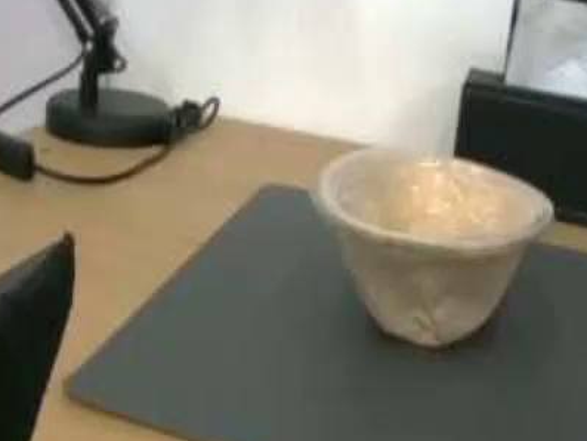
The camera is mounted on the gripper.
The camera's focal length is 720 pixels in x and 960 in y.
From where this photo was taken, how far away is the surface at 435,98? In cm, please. 92.4 centimeters or so.
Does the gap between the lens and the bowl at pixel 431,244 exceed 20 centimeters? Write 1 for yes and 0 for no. 1
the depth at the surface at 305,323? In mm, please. Its depth is about 486 millimeters.
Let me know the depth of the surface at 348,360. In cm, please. 44.9 centimeters.
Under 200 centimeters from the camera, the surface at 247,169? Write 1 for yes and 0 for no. 1
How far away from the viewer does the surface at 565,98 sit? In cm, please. Its depth is about 75.6 centimeters.
